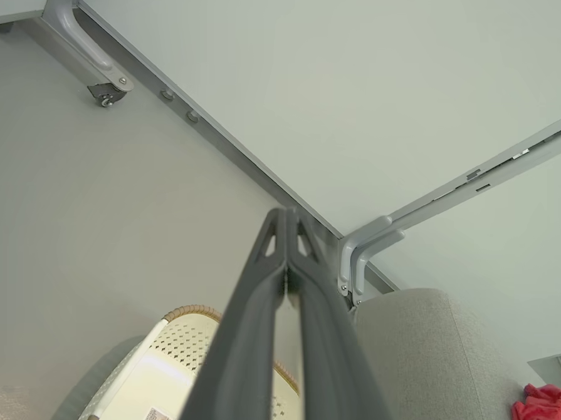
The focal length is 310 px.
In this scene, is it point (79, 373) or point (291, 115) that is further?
point (291, 115)

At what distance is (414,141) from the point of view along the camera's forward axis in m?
0.80

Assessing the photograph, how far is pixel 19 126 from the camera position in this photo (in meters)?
0.55

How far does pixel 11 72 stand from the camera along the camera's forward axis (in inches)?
23.44

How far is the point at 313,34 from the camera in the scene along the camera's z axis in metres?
0.69

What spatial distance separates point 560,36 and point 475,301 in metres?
0.86

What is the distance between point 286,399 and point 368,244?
2.055 feet

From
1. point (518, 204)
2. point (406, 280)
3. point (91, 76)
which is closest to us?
point (91, 76)

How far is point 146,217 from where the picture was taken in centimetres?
64.6

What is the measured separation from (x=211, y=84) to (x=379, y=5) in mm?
423

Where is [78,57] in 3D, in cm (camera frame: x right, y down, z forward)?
(-43.8, -33.2, 66.1)

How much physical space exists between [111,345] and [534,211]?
1083 millimetres

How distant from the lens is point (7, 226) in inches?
18.18

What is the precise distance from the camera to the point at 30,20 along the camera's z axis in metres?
0.69

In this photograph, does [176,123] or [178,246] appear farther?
[176,123]

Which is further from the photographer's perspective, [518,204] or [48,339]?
[518,204]

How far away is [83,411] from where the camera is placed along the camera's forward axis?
1.318ft

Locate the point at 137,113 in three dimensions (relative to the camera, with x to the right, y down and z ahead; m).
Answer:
(-0.361, -0.245, 0.779)

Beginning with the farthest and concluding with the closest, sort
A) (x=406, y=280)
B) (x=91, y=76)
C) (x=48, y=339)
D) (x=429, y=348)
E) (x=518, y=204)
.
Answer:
(x=406, y=280), (x=518, y=204), (x=91, y=76), (x=429, y=348), (x=48, y=339)

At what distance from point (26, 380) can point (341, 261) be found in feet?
2.60

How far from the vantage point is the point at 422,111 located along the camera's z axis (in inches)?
29.55

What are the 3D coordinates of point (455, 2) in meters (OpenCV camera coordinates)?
(0.350, -0.415, 0.614)

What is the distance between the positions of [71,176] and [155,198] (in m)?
0.17
